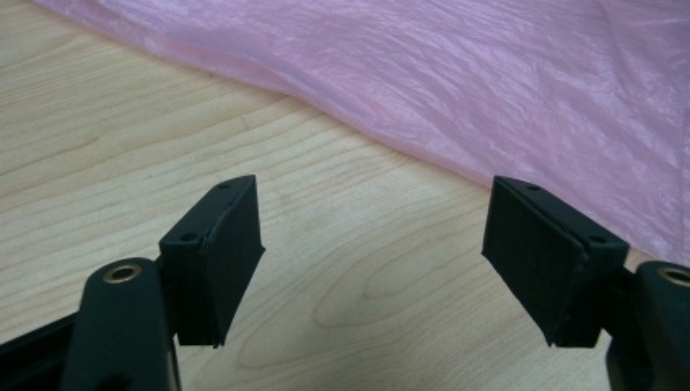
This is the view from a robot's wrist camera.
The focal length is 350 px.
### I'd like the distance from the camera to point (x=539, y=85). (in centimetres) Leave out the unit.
21

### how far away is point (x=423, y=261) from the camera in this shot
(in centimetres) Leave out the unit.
15

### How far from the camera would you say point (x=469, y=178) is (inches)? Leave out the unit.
7

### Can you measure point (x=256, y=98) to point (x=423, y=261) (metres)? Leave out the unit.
0.12

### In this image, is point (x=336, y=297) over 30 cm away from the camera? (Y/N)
N

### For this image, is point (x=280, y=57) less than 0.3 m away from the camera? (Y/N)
Y

